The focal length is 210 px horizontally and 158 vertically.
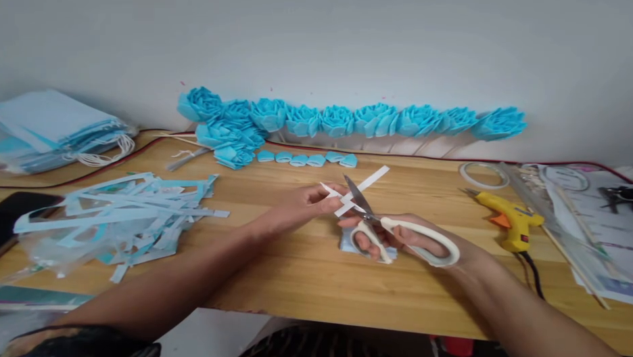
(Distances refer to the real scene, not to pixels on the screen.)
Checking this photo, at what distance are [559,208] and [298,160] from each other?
47.4 centimetres

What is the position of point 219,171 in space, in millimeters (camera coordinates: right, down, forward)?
(-180, -17, 401)

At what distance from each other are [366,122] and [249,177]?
0.238m

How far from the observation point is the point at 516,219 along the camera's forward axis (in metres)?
0.327

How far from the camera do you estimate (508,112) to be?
0.337 meters

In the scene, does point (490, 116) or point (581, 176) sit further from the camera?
point (581, 176)

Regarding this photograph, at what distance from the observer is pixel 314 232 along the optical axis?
32.2 centimetres

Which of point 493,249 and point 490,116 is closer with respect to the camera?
point 493,249

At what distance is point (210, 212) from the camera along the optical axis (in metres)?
0.332

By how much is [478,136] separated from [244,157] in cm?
41.8

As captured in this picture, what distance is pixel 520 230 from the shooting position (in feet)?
1.016

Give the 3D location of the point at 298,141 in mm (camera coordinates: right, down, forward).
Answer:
(-40, -106, 477)

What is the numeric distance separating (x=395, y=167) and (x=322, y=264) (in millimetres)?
285

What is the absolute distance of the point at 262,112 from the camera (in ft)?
1.235

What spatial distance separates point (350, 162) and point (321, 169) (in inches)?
2.42

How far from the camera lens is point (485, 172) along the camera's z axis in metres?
0.427

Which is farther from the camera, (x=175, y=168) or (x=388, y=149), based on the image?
(x=388, y=149)

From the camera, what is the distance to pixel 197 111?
1.078 feet

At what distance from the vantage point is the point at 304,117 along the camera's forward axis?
0.385 metres

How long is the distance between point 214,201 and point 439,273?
0.366 m

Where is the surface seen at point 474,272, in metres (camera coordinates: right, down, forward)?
(0.171, 0.134, 0.216)
